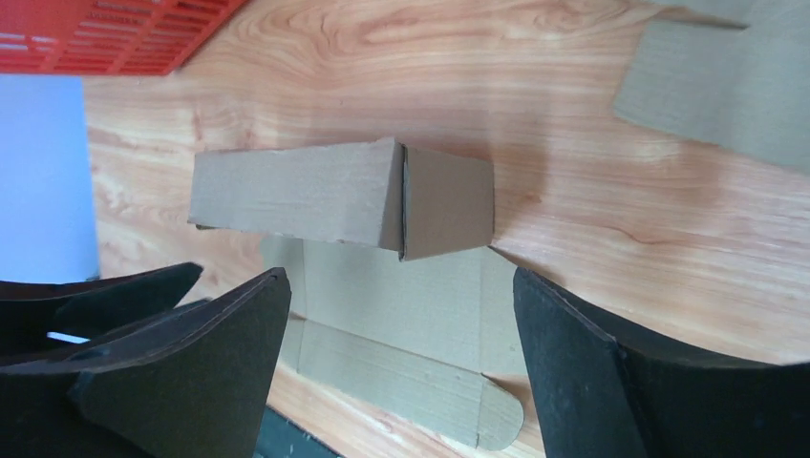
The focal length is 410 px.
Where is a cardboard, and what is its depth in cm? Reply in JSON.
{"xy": [389, 196], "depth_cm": 17.6}
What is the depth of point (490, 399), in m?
0.274
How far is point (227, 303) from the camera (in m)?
0.104
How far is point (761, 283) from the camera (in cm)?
18.3
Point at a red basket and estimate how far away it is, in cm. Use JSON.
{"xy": [72, 37], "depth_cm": 32.2}
